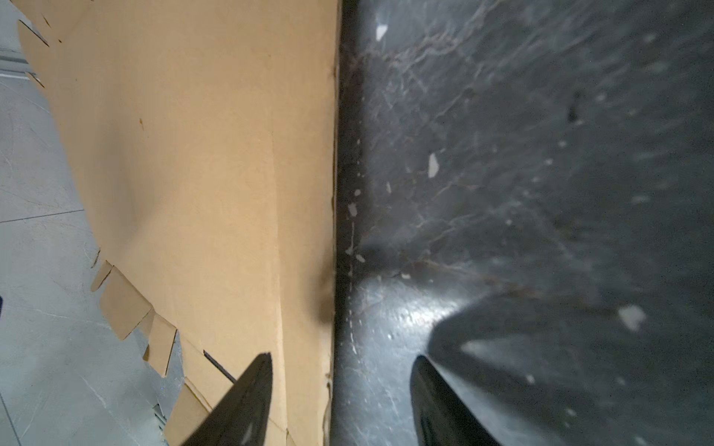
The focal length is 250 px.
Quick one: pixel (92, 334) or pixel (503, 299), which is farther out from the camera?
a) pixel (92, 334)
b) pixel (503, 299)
a
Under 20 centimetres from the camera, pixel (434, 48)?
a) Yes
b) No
a
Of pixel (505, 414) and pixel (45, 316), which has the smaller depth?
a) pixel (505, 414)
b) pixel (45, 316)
a
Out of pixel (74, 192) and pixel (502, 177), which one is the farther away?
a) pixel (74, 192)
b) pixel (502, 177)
a
